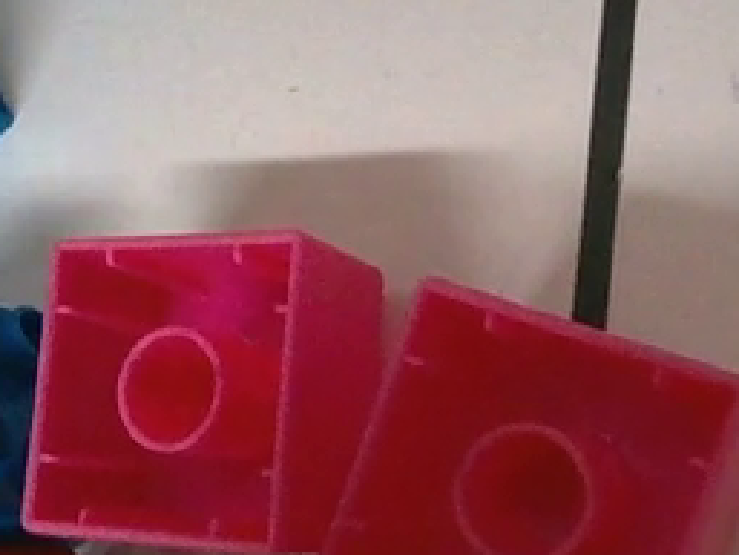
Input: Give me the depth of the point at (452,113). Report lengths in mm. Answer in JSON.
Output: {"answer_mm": 134}
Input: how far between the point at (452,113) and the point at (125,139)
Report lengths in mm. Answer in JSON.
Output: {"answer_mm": 47}
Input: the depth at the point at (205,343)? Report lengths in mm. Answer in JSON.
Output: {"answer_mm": 116}
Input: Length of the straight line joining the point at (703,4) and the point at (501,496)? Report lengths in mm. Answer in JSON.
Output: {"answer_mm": 59}
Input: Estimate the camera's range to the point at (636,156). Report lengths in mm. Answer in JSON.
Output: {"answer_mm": 123}
